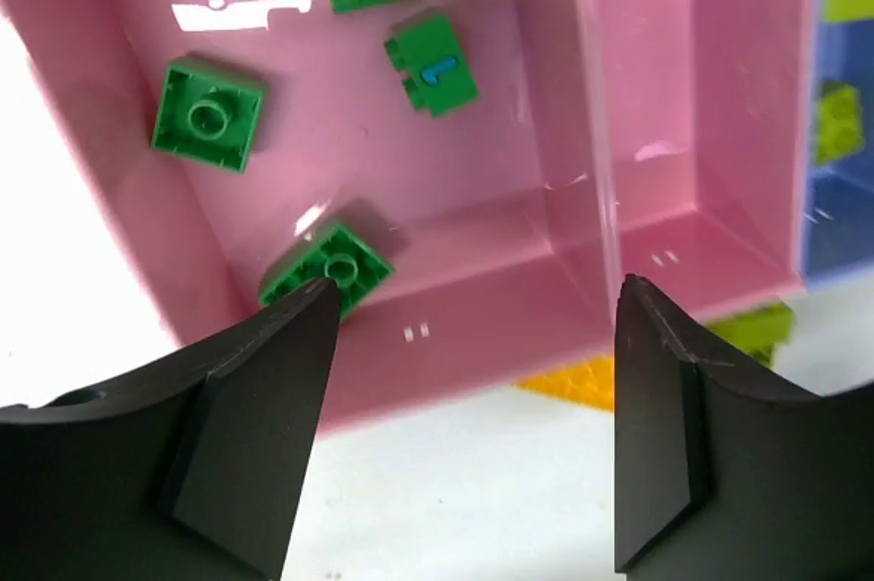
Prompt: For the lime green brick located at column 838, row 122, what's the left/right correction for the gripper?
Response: 16.7 centimetres to the right

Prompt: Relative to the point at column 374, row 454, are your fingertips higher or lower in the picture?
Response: higher

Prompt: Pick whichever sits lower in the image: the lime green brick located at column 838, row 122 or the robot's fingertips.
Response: the robot's fingertips

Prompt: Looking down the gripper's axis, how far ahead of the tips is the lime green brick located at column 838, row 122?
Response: 11.9 centimetres

